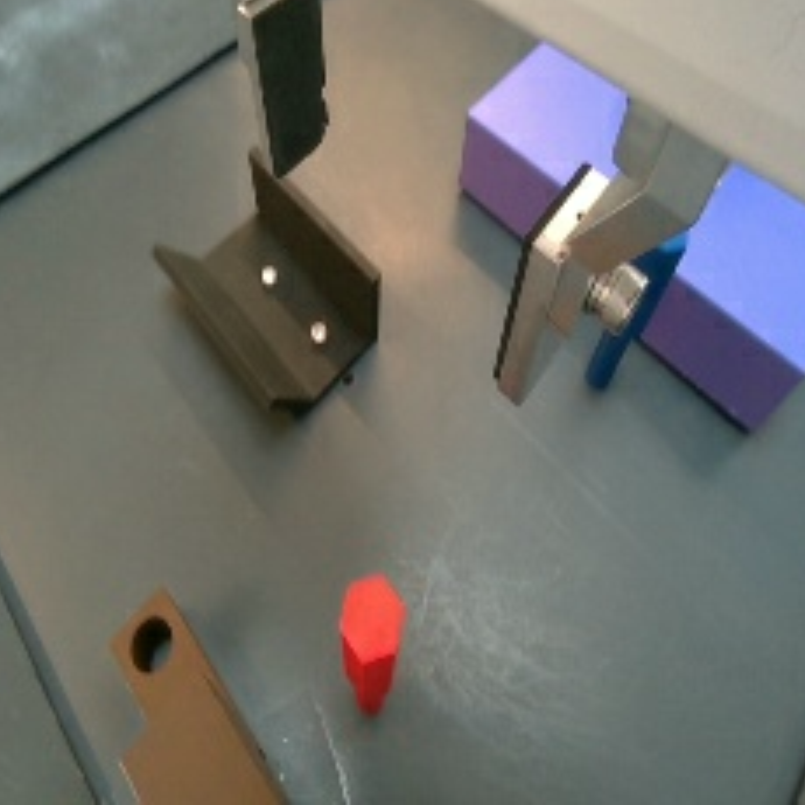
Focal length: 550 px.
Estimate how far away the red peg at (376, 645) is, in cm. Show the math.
Actual span ~ 2.1 cm
Endpoints: (341, 645), (400, 645)
Span in pixels = 400 - 341 = 59 px
Distance = focal length * actual span / span in pixels = 550 * 2.1 / 59 = 19.6 cm
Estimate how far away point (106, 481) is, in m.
0.32
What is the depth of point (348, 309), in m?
0.35
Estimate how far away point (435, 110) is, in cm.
46.1
